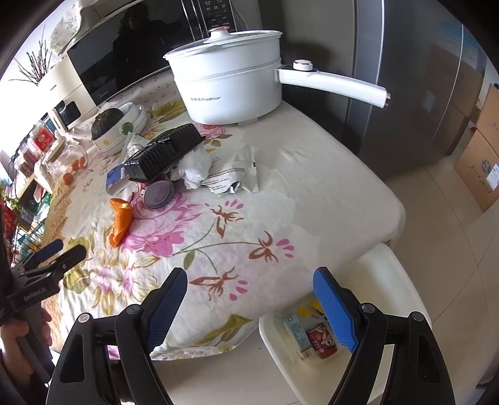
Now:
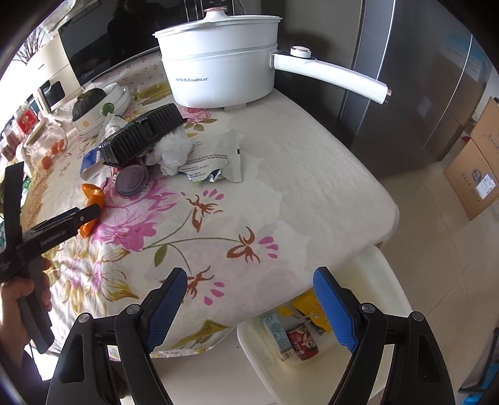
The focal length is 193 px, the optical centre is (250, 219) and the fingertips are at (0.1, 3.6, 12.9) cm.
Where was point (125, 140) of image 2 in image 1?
[151, 159]
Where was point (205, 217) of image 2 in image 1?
[227, 225]
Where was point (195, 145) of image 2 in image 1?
[215, 161]
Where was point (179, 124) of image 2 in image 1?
[198, 142]
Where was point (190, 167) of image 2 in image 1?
[211, 180]
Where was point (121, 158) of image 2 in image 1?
[149, 175]
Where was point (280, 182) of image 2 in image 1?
[293, 190]
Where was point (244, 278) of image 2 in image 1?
[265, 276]
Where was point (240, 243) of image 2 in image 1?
[260, 246]
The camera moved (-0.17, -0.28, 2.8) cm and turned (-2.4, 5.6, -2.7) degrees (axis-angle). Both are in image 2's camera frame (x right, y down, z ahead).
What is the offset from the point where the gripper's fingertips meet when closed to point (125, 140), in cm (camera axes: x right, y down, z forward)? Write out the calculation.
Match in image 1: (151, 159)
Lens distortion: too large to triangulate
Depth by eye ≈ 16.7 cm
Right of the camera ≈ -13.8 cm
Down from the camera ≈ -8.7 cm
Offset = (right, down, depth) - fingertips = (-13.8, -8.7, 16.7) - (0.1, 3.6, 12.9) = (-13.9, -12.3, 3.8) cm
If I closed now, would that point be between the fingertips? no
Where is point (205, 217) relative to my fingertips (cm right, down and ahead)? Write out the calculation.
Match in image 1: (227, 225)
Lens distortion: small
Corrected for the turn = (227, 225) rotated by (2.4, -5.6, 2.7) degrees = (208, 215)
Disparity in x = 208 - 205 = 3 px, too small to triangulate
Depth by eye ≈ 20.8 cm
Right of the camera ≈ -5.0 cm
Down from the camera ≈ -0.2 cm
Offset = (right, down, depth) - fingertips = (-5.0, -0.2, 20.8) - (0.1, 3.6, 12.9) = (-5.1, -3.8, 7.9) cm
If I closed now, would that point be between the fingertips? no
